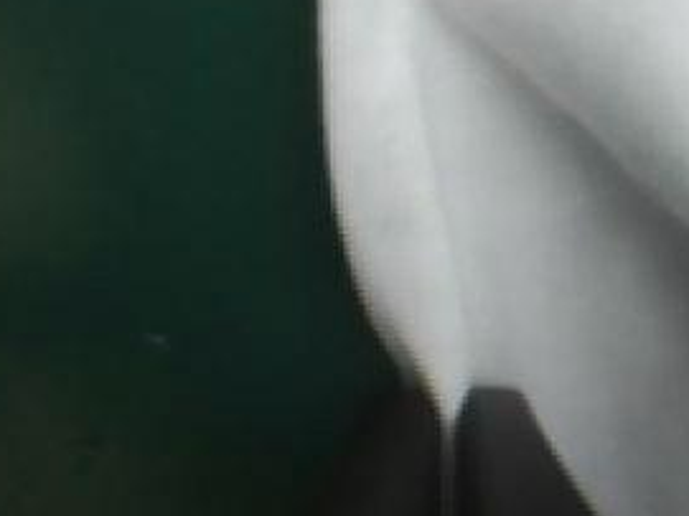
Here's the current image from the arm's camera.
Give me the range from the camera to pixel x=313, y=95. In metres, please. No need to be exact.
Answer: It's about 0.12 m away.
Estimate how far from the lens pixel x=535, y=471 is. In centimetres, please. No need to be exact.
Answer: Maybe 10 cm.
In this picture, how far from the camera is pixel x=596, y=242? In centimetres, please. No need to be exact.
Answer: Maybe 13 cm.
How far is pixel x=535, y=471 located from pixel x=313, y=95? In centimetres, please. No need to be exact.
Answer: Approximately 4 cm.
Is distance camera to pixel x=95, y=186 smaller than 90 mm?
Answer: No
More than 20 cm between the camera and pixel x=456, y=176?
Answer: No
